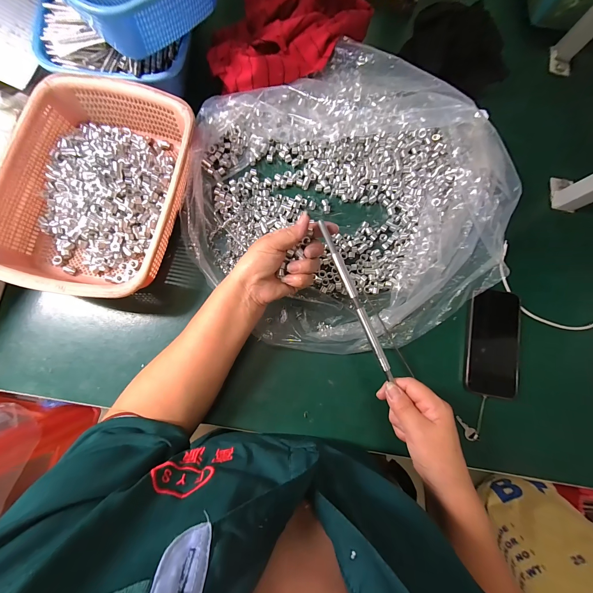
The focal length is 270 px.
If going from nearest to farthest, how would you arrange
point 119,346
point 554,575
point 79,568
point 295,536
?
1. point 79,568
2. point 295,536
3. point 119,346
4. point 554,575

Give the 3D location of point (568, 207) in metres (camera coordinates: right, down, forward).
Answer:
(0.445, -0.146, 0.443)

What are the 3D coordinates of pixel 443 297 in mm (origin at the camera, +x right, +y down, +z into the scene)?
(225, 1, 413)

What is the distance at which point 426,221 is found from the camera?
16.52 inches

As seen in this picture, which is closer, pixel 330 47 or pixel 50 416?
pixel 330 47

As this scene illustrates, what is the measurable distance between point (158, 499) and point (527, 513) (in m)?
1.186

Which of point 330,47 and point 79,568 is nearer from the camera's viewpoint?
point 79,568

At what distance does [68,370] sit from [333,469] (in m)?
0.372

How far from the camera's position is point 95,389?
36.8cm

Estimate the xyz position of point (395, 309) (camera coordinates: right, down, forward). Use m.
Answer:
(0.147, 0.019, 0.402)

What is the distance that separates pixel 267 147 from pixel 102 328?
0.372m

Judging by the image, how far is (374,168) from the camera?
0.445m

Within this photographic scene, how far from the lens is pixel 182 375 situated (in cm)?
30.6

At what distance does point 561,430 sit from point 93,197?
2.410ft

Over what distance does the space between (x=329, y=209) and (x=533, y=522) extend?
1.142 m

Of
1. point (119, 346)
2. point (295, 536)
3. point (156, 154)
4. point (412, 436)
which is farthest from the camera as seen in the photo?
point (156, 154)

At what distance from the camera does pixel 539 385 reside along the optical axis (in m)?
0.413

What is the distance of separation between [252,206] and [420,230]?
0.877 ft

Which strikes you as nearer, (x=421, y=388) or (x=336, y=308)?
(x=421, y=388)

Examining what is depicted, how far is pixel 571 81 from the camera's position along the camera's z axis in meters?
0.492

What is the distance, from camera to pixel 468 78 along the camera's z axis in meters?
0.468

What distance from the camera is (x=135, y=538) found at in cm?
16.3

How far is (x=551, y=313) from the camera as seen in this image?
43.5 centimetres
